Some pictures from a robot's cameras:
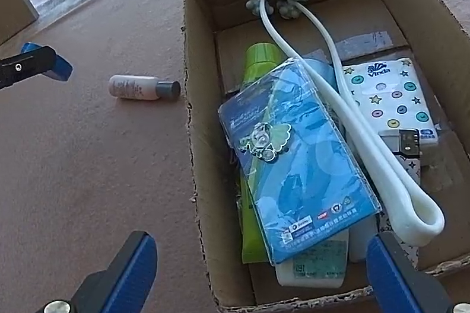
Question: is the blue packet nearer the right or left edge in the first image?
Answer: right

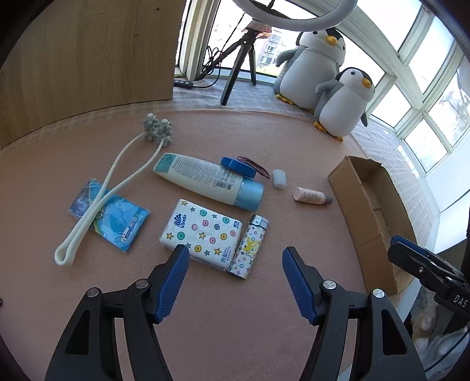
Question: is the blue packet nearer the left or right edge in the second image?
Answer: left

